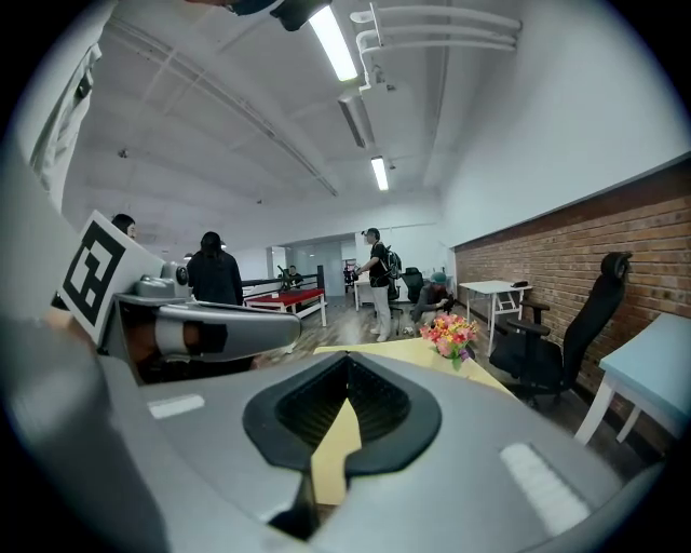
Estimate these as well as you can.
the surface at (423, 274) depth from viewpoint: 4.04 meters
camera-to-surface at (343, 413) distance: 0.35 meters
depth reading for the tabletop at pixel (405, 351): 0.60 meters
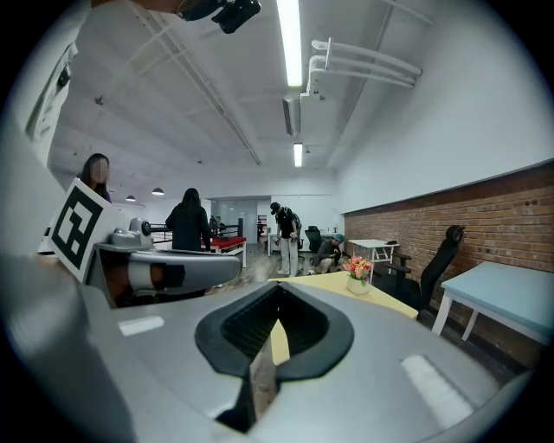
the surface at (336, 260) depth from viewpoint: 2.38 meters
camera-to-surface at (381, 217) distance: 2.18 meters
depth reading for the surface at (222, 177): 5.02 meters
